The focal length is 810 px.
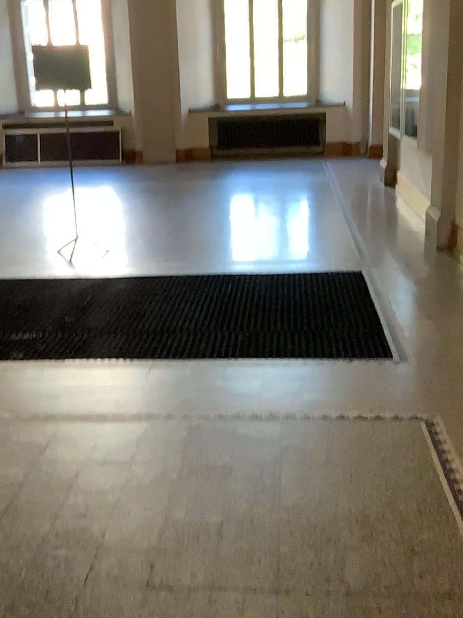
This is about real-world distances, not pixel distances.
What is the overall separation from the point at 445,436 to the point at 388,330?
1367 millimetres

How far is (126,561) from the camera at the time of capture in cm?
260

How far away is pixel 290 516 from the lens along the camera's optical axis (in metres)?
2.83

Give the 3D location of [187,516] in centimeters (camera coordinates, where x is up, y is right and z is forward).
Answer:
(-72, -15, 285)

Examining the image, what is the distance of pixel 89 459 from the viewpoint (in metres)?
3.27

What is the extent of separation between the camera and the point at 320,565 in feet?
8.39

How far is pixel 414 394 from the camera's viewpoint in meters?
3.82

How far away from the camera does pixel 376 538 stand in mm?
2682

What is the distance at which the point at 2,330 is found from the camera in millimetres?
4896

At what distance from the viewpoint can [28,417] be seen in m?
3.68

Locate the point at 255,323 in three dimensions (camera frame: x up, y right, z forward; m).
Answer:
(-0.08, 0.14, 4.85)

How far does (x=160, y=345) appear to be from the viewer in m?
4.56

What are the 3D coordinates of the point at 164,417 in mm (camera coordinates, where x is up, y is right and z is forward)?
(-488, -300, 3646)
